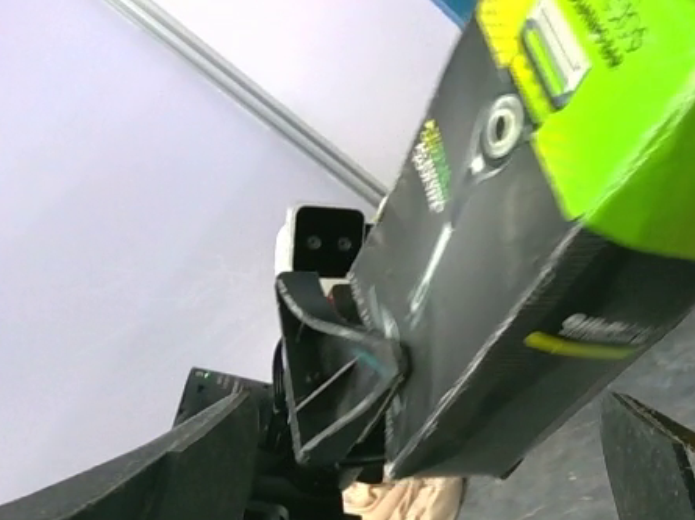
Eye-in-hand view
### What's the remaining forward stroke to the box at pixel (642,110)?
Close to 0.026m.

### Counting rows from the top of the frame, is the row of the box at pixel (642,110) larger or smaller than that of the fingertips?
The row number is smaller for the box at pixel (642,110).

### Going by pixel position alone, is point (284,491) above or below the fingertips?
In the image, point (284,491) is below the fingertips.

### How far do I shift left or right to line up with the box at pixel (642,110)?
Close to 0.042m to the right.

